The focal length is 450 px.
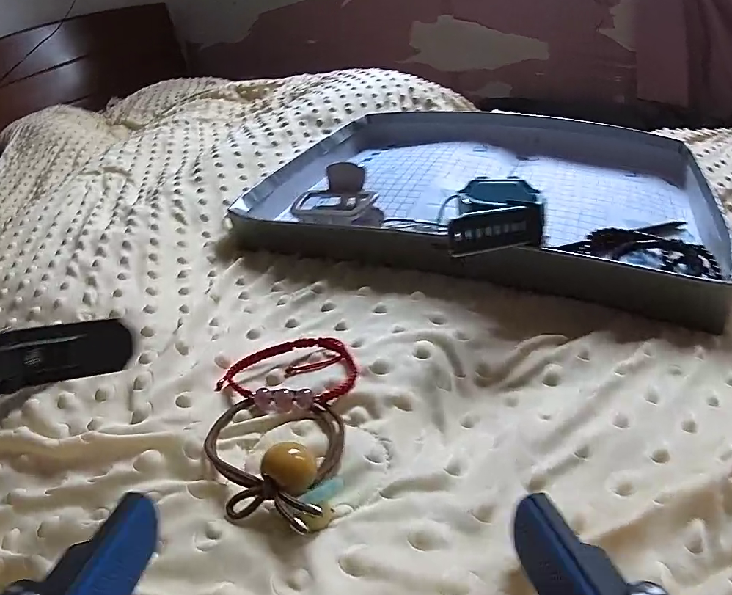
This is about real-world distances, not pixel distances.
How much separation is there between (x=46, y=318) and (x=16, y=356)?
165 millimetres

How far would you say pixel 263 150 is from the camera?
0.457 m

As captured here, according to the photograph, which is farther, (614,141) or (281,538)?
(614,141)

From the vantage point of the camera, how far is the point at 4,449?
154 millimetres

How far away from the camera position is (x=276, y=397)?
0.176m

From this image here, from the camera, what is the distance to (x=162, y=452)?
0.489ft

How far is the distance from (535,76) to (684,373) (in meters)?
1.119

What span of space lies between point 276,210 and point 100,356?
26.8cm

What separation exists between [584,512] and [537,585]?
4.6 centimetres

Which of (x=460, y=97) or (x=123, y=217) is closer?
(x=123, y=217)

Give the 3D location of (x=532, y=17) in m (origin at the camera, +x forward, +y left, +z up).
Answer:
(0.954, -0.439, 0.746)

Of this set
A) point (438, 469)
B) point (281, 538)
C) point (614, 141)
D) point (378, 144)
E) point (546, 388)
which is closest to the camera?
point (281, 538)

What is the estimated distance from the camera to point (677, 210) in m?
0.295

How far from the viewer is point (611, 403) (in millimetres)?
157

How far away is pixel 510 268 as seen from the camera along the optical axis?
0.236 m

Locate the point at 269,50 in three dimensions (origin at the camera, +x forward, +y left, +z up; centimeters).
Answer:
(132.8, 29.7, 83.8)

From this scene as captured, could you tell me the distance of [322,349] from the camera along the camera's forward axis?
21.2 cm

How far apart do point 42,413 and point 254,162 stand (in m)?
0.332

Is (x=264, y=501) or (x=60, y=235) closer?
(x=264, y=501)

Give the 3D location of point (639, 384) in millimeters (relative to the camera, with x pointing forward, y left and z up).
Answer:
(163, -116, -31)

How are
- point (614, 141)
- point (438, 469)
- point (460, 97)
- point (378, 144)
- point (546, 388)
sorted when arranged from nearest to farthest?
point (438, 469) → point (546, 388) → point (614, 141) → point (378, 144) → point (460, 97)

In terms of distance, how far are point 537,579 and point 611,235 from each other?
9.60 inches

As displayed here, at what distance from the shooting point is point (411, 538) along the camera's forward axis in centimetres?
11.8
